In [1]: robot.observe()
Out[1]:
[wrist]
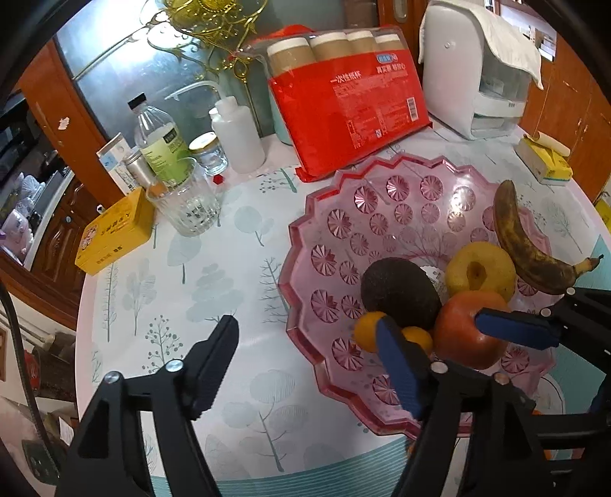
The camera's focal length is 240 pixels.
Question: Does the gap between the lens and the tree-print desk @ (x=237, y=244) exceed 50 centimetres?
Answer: No

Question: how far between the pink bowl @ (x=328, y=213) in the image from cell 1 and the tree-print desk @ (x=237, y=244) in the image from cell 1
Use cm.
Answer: 13.0 centimetres

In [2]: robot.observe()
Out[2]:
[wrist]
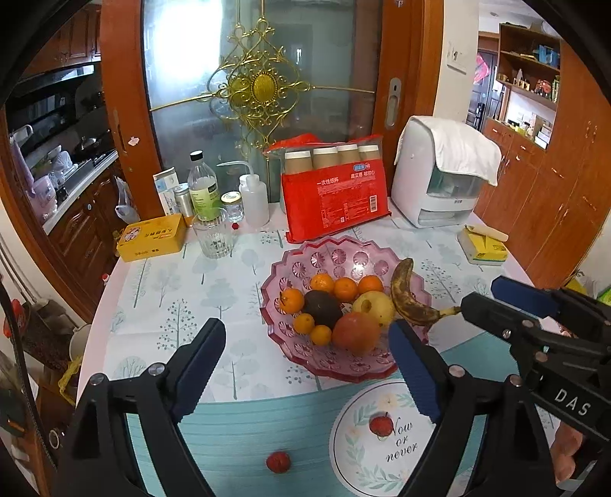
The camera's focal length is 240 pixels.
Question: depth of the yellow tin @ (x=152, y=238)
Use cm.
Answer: 47.9 centimetres

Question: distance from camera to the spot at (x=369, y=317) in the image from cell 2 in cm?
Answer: 31.9 centimetres

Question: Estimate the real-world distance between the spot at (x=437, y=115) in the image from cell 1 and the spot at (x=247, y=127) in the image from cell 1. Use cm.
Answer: 39.0 centimetres

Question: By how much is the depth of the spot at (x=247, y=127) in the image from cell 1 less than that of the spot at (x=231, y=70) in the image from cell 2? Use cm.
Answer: 10.6 centimetres

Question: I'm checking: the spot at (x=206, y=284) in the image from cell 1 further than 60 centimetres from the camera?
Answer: No

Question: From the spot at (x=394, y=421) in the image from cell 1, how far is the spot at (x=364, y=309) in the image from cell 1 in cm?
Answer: 10.8 centimetres

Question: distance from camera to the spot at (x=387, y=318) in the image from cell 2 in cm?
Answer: 33.5 centimetres

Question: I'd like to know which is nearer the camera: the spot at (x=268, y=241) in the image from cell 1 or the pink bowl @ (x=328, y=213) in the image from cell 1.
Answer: The pink bowl @ (x=328, y=213) in the image from cell 1

